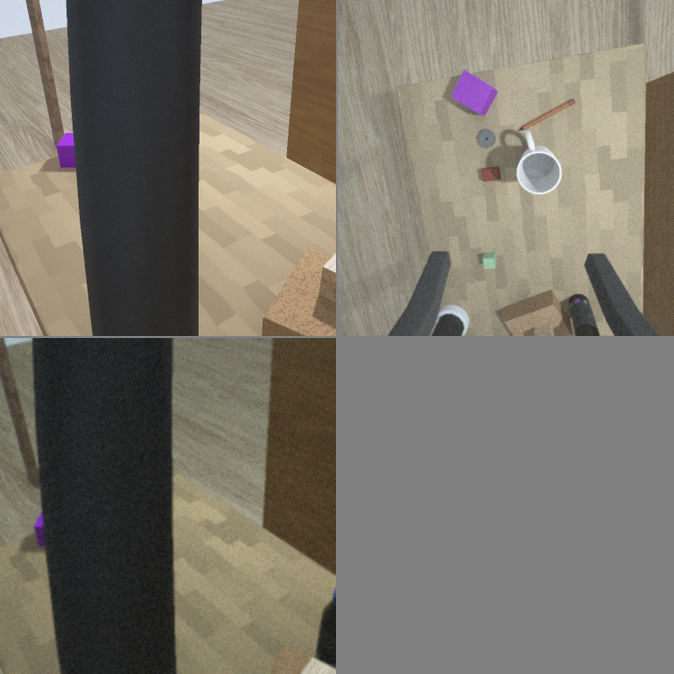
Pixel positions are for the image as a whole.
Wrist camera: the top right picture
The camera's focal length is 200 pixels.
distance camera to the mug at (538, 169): 0.440m
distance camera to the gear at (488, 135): 0.436m
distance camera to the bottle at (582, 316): 0.432m
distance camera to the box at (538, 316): 0.464m
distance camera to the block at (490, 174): 0.443m
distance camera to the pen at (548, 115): 0.410m
